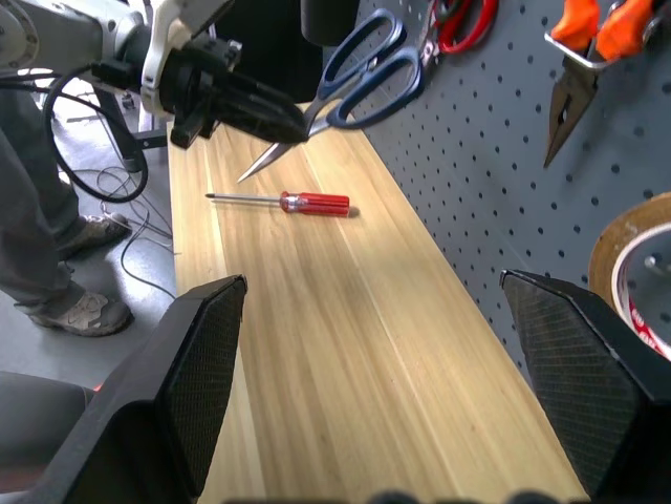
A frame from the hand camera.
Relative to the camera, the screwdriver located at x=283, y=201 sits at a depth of 19.9 in.
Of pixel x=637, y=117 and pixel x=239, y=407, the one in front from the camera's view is pixel x=637, y=117.
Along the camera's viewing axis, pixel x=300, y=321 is 15.9 in out.
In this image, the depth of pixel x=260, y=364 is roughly 14.7 in.
